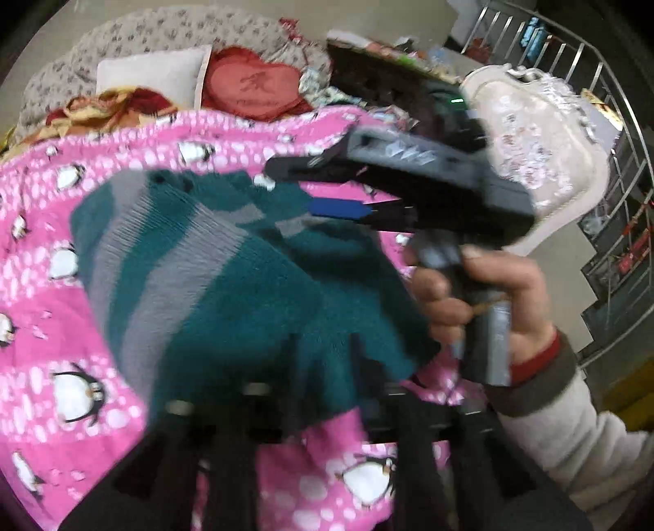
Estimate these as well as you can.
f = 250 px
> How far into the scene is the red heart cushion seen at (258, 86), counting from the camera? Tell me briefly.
632 mm or so.
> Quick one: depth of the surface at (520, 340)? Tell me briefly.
Roughly 132 mm.
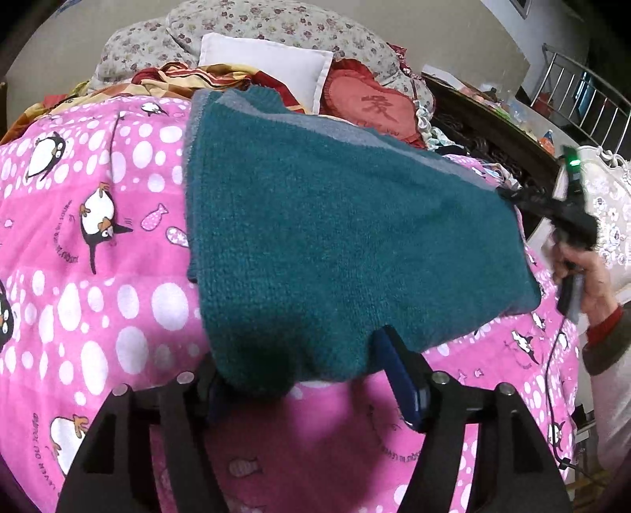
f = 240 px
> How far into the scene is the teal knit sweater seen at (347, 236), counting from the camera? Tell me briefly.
124 mm or so.
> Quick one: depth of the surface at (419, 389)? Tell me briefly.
Roughly 68 mm.
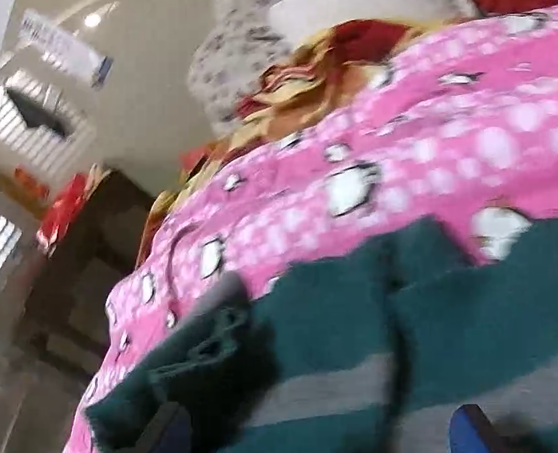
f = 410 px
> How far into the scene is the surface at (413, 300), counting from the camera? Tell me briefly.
183 mm or so.
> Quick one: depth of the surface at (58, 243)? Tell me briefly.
Roughly 1761 mm.
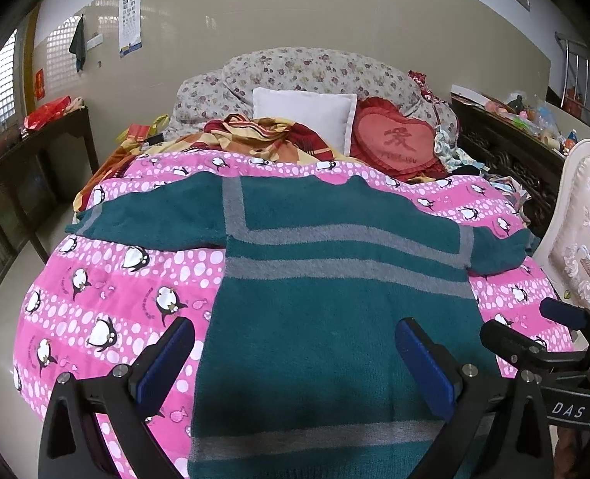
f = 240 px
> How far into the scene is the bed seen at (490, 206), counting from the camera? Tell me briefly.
477 mm or so.
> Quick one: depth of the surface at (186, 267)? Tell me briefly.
Roughly 305 mm.
